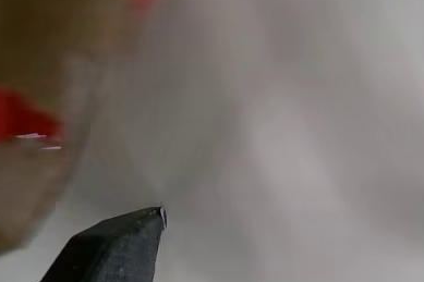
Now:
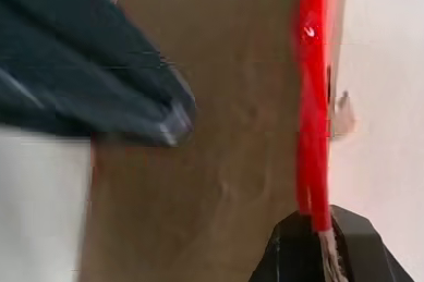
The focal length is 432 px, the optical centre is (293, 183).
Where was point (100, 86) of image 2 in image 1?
moved
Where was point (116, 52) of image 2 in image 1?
moved
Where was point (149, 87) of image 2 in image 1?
moved
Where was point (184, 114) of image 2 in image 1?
moved
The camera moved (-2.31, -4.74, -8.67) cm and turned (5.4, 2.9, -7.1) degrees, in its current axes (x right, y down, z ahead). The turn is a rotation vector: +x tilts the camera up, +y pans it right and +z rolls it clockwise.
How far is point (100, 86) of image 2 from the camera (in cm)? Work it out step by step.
Match in image 1: it moved, so can't triangulate
Estimated depth ≈ 6.8 cm
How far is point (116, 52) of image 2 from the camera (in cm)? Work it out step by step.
Match in image 1: it moved, so can't triangulate
Estimated depth ≈ 6.9 cm
